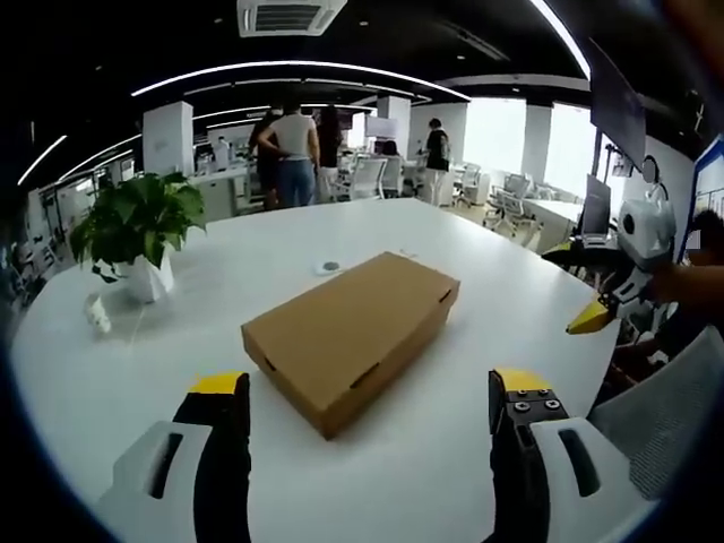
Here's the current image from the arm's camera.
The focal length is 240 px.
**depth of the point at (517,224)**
339.2 centimetres

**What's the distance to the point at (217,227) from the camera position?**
82.0 centimetres

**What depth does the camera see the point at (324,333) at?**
26.4 centimetres

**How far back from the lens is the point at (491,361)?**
33.6 centimetres

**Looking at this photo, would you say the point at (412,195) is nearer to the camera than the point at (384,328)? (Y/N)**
N

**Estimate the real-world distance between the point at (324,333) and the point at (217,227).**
83.1 centimetres

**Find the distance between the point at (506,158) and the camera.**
428.4 centimetres

